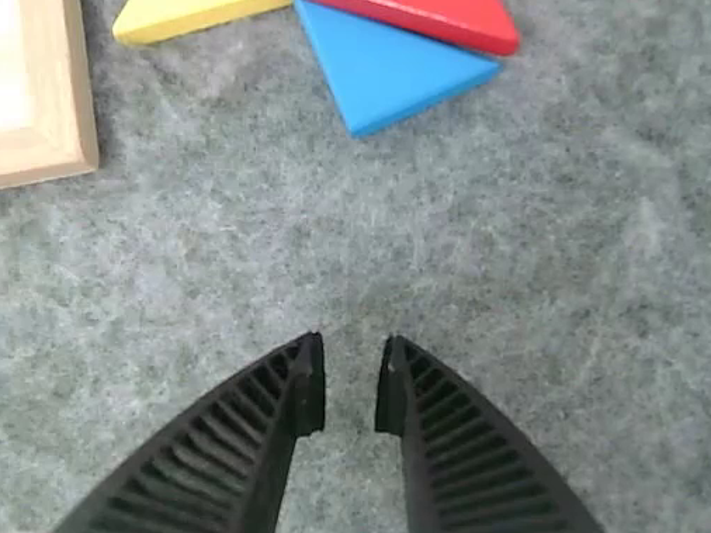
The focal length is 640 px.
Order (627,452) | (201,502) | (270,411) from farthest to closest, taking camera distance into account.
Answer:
(627,452) > (270,411) > (201,502)

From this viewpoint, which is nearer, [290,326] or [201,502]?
[201,502]

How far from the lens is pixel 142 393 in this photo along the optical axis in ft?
0.468

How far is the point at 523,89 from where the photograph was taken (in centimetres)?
13.8

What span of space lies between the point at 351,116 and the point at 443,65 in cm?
2.2

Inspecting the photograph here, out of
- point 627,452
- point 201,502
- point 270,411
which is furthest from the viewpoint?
point 627,452

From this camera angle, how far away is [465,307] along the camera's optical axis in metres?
0.137

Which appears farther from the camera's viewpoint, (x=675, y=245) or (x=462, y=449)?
(x=675, y=245)

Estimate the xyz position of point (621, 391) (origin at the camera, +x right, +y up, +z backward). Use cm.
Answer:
(5.5, -2.6, -13.3)

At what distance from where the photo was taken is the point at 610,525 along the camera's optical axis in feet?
0.434

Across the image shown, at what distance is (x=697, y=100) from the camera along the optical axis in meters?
0.134

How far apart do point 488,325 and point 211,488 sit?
0.229 feet

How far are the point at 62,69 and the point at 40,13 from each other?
0.014 metres

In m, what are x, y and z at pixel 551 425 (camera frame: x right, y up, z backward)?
(0.041, -0.033, -0.134)

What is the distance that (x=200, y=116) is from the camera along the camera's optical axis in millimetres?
145

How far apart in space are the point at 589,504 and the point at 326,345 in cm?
6.3

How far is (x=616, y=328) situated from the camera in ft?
0.439

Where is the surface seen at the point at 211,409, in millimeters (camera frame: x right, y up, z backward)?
(-23, -23, -104)

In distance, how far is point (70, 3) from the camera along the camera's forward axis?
14.3 cm

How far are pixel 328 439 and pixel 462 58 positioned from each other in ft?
0.285

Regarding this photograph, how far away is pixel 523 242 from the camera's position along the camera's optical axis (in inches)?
5.37

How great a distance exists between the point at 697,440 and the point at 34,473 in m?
0.142

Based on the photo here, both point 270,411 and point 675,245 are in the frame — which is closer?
point 270,411
